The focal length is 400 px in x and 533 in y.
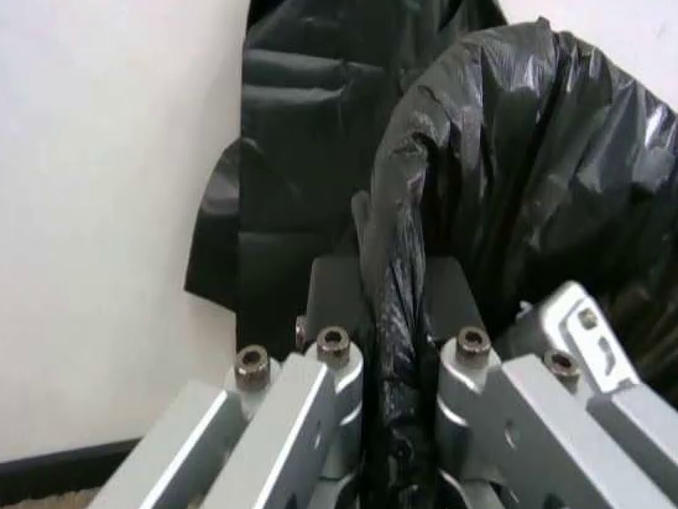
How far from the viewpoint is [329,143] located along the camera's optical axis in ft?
1.208

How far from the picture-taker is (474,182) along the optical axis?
0.140 metres

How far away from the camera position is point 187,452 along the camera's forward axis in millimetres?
74

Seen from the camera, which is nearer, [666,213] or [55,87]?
[666,213]

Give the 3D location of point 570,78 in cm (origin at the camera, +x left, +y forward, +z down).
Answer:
(-8.6, 14.5, -4.9)

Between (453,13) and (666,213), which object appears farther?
(453,13)

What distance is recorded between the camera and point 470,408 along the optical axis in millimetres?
90

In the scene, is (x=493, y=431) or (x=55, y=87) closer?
(x=493, y=431)

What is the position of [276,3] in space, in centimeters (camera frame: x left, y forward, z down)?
(5.3, 33.8, -16.0)

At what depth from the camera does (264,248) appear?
1.220 ft

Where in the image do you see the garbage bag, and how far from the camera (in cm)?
[544, 159], 15.3 cm

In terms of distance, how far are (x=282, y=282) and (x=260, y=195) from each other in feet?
0.224

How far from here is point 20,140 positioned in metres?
0.314

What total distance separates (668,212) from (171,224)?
1.185 feet

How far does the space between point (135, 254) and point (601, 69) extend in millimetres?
371

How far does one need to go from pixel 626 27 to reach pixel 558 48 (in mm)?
436

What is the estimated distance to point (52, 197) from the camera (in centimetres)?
33.6

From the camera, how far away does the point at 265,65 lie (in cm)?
34.3
